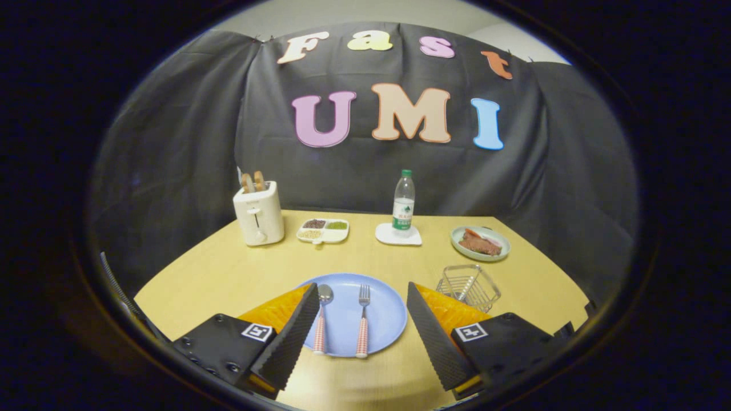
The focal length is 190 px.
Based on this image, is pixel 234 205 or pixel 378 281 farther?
pixel 234 205

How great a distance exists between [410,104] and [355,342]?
924mm

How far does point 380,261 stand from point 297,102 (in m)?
0.84

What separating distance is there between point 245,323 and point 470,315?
0.13 meters

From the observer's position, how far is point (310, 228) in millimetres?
583

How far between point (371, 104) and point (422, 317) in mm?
857

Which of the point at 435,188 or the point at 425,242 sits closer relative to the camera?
the point at 425,242

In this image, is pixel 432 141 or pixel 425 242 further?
pixel 432 141

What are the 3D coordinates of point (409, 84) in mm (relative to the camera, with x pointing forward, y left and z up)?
(634, -179, 667)

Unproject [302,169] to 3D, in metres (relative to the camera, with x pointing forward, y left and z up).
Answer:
(0.818, 0.311, 0.235)

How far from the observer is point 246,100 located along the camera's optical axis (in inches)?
25.81

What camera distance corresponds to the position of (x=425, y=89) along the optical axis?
2.097ft

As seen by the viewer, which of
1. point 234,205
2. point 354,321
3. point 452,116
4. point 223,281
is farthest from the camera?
point 452,116

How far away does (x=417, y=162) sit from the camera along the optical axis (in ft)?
2.59

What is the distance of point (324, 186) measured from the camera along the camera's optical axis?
851mm

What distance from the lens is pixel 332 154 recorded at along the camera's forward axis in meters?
0.79

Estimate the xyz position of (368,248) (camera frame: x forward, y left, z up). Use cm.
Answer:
(52.0, 0.4, -11.4)

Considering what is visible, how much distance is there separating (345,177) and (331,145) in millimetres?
180

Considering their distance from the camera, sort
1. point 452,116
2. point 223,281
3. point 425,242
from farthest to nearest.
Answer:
point 452,116 → point 425,242 → point 223,281

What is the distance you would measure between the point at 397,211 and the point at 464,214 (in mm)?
507

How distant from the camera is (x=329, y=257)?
1.531ft

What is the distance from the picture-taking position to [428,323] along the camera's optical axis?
88 millimetres

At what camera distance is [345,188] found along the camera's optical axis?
85.0 cm
